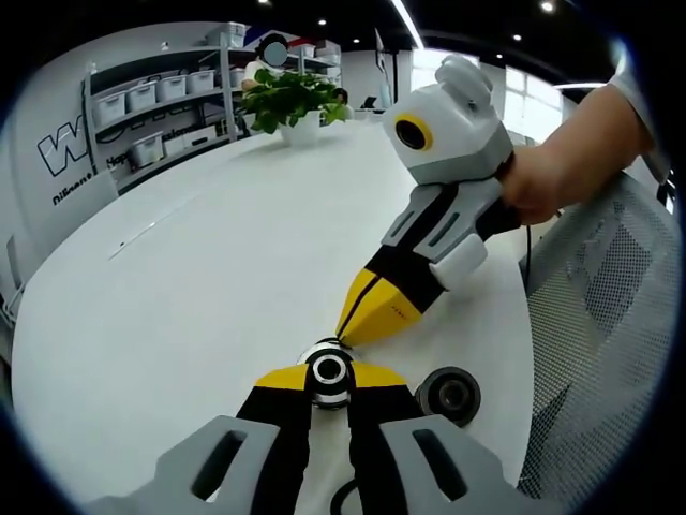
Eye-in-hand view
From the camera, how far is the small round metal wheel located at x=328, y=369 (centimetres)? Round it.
about 12 cm

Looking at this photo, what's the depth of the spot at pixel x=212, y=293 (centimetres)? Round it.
about 19 cm

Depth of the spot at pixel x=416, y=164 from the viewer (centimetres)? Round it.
about 15 cm

